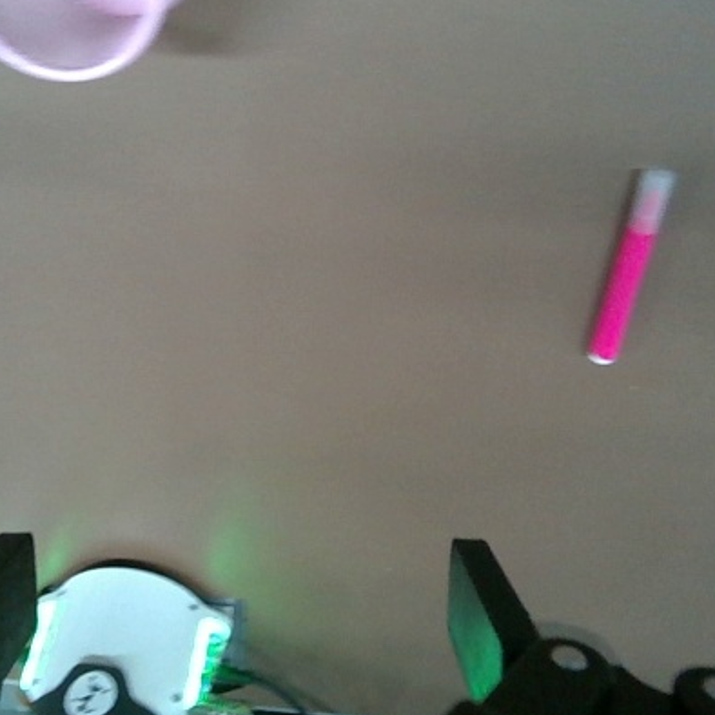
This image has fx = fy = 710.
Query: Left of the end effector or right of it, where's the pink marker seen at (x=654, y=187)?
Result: right
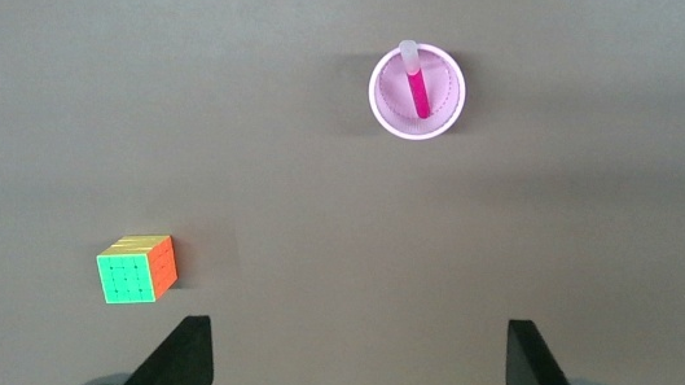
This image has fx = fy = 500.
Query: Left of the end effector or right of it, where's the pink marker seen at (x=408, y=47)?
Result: right
